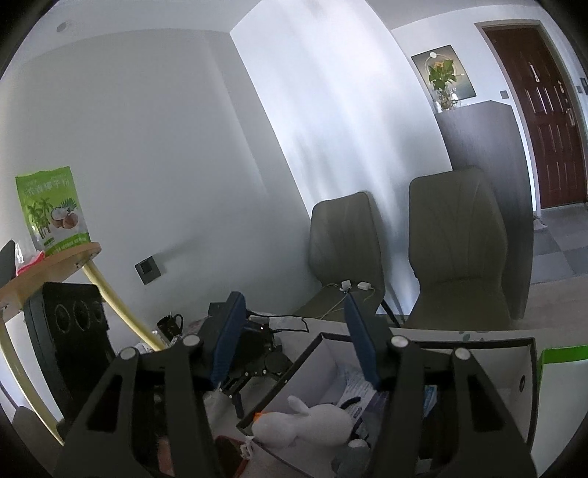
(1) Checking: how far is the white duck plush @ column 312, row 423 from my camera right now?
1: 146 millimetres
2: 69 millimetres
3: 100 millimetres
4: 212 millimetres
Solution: 4
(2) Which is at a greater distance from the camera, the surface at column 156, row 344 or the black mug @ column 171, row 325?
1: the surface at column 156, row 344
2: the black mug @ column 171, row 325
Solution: 2
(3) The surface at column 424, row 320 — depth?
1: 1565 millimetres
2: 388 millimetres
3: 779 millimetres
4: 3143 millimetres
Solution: 3
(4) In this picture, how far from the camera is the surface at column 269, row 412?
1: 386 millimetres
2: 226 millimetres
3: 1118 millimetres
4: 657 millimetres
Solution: 2
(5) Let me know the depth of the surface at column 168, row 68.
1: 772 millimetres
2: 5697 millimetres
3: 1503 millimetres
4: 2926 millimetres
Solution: 1
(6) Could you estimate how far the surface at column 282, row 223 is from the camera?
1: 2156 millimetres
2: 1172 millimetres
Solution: 2
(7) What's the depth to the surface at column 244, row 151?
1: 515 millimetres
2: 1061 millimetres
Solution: 2
